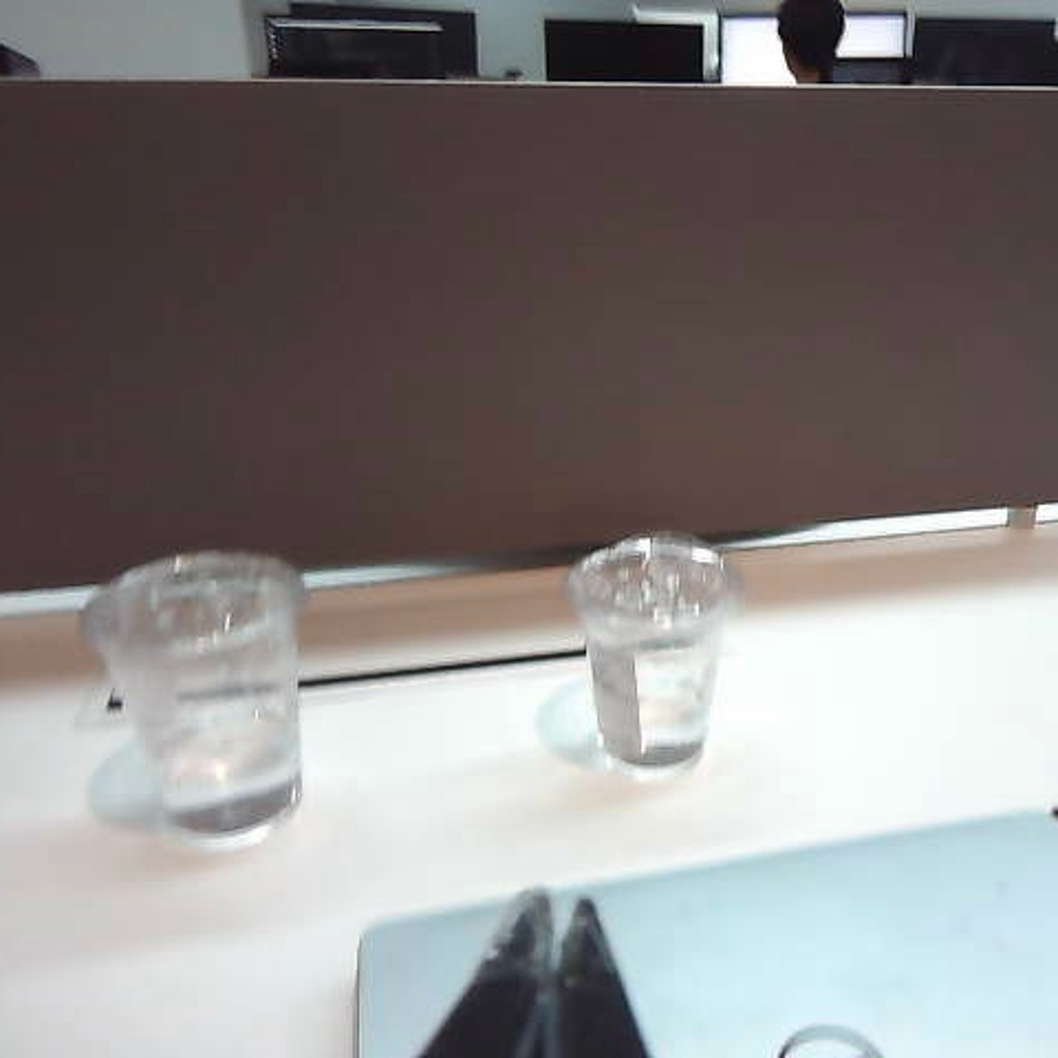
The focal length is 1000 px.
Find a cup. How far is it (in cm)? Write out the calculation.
Pixel: (190, 633)
Edge pixels: (190, 840), (193, 554)
Apparent span = √((193 - 190)² + (840 - 554)²) = 286 px
Actual span ≈ 14.0 cm
Distance from the camera = focal length × actual span / apparent span = 1000 × 14.0 / 286 = 49.0 cm
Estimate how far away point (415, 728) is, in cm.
58.5
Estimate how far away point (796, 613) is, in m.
0.719
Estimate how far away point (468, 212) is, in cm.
65.4
